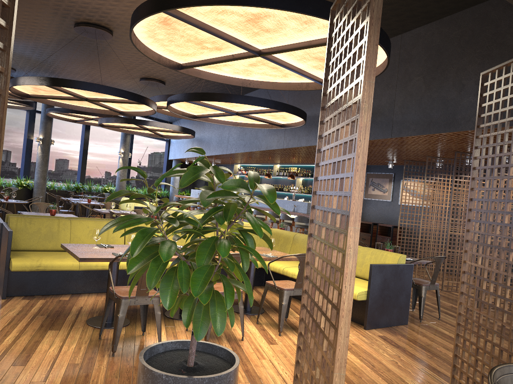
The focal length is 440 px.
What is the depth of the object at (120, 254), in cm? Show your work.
Endpoints: (112, 253), (129, 254)
Physical size: about 17.2 cm
Apparent size = sqrt((129 - 112)^2 + (254 - 253)^2) = 17 px
Depth = focal length * physical size / apparent size = 440 * 17.2 / 17 = 445.2 cm
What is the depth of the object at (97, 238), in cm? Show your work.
Endpoints: (94, 229), (97, 245)
Physical size: about 17.6 cm
Apparent size = sqrt((97 - 94)^2 + (245 - 229)^2) = 16 px
Depth = focal length * physical size / apparent size = 440 * 17.6 / 16 = 484.0 cm
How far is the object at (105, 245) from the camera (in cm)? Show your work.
Endpoints: (96, 245), (114, 246)
Physical size: about 20.0 cm
Apparent size = sqrt((114 - 96)^2 + (246 - 245)^2) = 18 px
Depth = focal length * physical size / apparent size = 440 * 20.0 / 18 = 488.9 cm
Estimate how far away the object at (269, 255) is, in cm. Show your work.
Endpoints: (261, 255), (277, 256)
Physical size: about 20.5 cm
Apparent size = sqrt((277 - 261)^2 + (256 - 255)^2) = 16 px
Depth = focal length * physical size / apparent size = 440 * 20.5 / 16 = 563.8 cm
